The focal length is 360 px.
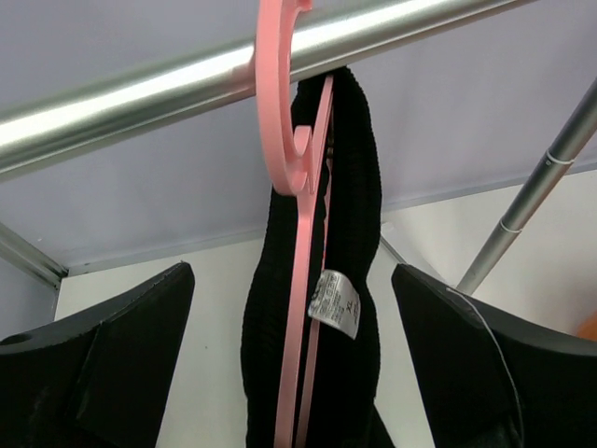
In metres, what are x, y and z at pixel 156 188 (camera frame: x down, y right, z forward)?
(-0.062, -0.227, 0.573)

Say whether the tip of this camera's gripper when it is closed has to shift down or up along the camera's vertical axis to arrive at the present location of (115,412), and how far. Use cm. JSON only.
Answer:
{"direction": "down", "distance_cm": 2.5}

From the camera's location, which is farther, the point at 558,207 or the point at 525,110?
the point at 558,207

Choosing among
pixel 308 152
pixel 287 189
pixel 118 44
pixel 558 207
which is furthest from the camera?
pixel 558 207

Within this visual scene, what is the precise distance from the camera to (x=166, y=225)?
2.149 feet

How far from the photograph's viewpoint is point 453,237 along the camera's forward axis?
0.66 metres

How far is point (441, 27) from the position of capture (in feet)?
0.42

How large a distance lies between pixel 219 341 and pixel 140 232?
247mm

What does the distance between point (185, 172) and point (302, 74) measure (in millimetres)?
474

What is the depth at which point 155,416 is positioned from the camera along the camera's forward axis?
0.363 ft

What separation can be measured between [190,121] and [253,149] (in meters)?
0.10

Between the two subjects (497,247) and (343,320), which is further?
(497,247)

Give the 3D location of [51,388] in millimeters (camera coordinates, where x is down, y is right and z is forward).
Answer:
(29, -45, 65)

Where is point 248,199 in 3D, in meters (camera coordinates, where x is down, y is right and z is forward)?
(-0.049, -0.090, 0.639)

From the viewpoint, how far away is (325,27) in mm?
113

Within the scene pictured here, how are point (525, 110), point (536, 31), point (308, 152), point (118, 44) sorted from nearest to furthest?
1. point (308, 152)
2. point (118, 44)
3. point (536, 31)
4. point (525, 110)

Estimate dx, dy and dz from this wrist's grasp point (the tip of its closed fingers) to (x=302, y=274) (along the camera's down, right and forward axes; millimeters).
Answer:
(4, 3, 30)

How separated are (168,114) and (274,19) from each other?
42 mm

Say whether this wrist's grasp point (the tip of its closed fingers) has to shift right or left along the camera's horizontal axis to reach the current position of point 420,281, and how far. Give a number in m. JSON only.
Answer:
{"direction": "right", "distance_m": 0.043}

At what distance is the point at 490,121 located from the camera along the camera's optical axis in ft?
1.94

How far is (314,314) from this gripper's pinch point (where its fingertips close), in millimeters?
89

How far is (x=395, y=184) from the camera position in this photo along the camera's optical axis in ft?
2.24

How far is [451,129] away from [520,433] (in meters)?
0.59

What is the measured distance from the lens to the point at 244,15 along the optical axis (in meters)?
0.38

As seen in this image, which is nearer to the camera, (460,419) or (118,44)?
(460,419)

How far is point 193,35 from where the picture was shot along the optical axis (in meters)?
0.39

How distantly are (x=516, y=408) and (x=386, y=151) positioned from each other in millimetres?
567
